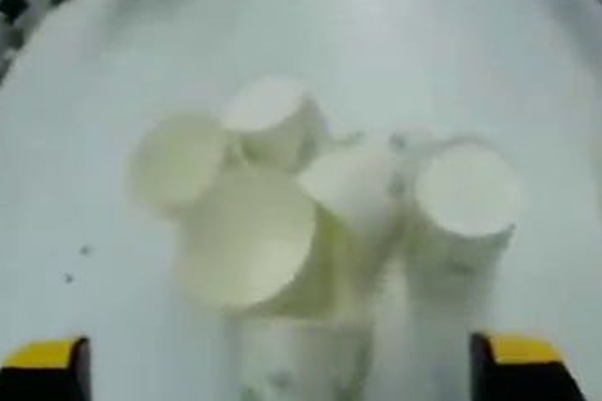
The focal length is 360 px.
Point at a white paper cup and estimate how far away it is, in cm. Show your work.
Position in the image: (277, 122)
Edges: (241, 149), (313, 98)
Apparent span = sqrt((313 - 241)^2 + (149 - 98)^2) = 88 px
Physical span ≈ 5.3 cm
Distance = focal length * physical span / apparent span = 360 * 5.3 / 88 = 21.7 cm
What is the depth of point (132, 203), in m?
0.326
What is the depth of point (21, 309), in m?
0.320
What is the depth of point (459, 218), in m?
0.138
